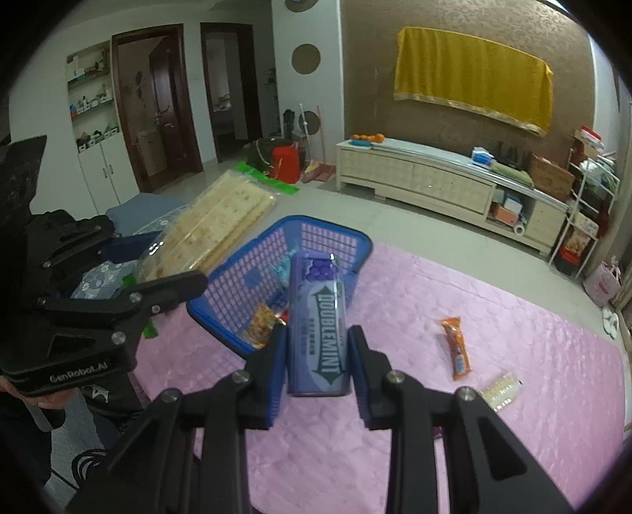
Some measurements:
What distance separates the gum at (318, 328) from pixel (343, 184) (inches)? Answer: 73.7 in
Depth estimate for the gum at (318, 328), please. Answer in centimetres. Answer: 11.2 cm
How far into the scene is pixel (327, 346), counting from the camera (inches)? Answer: 4.2 in
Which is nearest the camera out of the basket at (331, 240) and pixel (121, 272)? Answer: the basket at (331, 240)
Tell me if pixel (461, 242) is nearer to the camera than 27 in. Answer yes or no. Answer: no
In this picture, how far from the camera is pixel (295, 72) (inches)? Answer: 64.5 in
